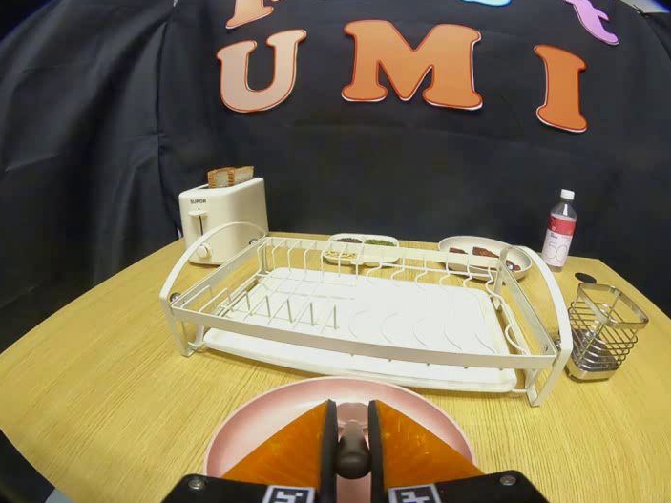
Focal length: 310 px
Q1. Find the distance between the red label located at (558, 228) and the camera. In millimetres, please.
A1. ~521 mm

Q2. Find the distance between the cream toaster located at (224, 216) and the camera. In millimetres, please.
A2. ~522 mm

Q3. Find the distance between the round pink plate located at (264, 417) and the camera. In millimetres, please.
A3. ~217 mm

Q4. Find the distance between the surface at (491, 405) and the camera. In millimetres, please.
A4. ~243 mm

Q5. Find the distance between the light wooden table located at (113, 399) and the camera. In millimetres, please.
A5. ~234 mm

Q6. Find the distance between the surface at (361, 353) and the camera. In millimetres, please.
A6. ~259 mm

